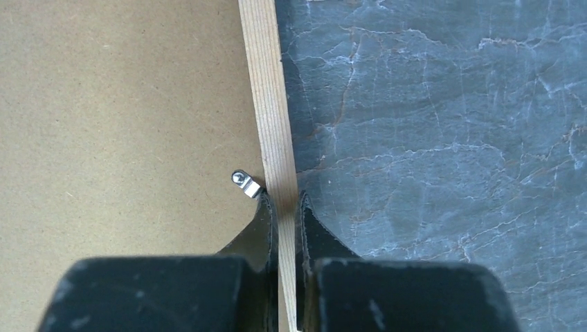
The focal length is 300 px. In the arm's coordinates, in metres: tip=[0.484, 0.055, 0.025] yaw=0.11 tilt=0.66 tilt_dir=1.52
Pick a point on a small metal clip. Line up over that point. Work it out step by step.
Small metal clip: pixel (243, 180)
Going straight down, the gripper lands at: (286, 194)
Gap right in the image ~ -0.023 m
Gap up in the image ~ 0.010 m
Image right, in the arm's axes = (cos(yaw), sin(yaw)) = (cos(0.11), sin(0.11)) = (0.994, 0.110)
Image up, in the arm's axes = (-sin(yaw), cos(yaw)) = (-0.110, 0.994)
Move = gap right * image right + gap up * image up = -0.023 * (0.994, 0.110) + 0.010 * (-0.110, 0.994) = (-0.024, 0.007) m
Goal = tip + move = (0.484, 0.055) + (-0.024, 0.007) = (0.460, 0.062) m
Length of the move = sqrt((-0.024)**2 + 0.007**2) = 0.025 m
Lined up to begin with (within 0.02 m)? 0.025 >= 0.02, so no
